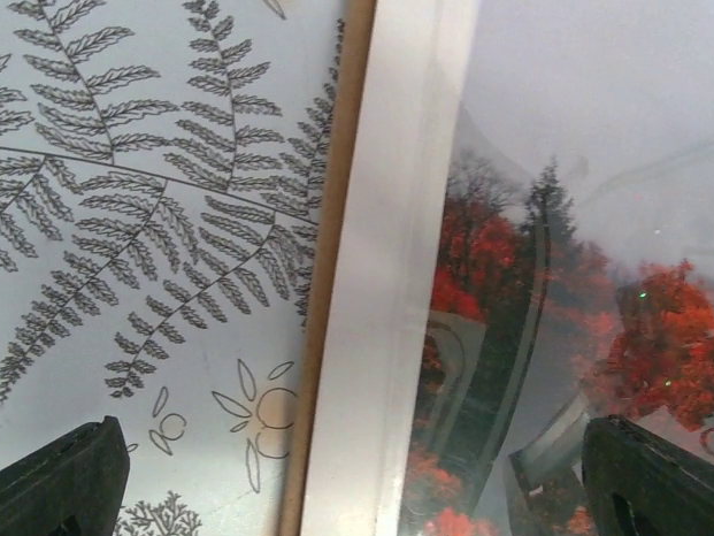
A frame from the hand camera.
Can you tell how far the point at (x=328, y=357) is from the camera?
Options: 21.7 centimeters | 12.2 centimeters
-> 12.2 centimeters
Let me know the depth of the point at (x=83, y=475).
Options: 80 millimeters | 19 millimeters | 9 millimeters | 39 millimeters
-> 80 millimeters
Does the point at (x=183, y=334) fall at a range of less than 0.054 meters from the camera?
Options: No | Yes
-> No
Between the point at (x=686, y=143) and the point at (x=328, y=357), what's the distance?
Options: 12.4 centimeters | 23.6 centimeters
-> 12.4 centimeters
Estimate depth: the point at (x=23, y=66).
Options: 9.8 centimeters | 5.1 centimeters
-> 9.8 centimeters
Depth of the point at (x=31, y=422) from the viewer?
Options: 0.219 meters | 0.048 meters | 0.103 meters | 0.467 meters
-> 0.103 meters
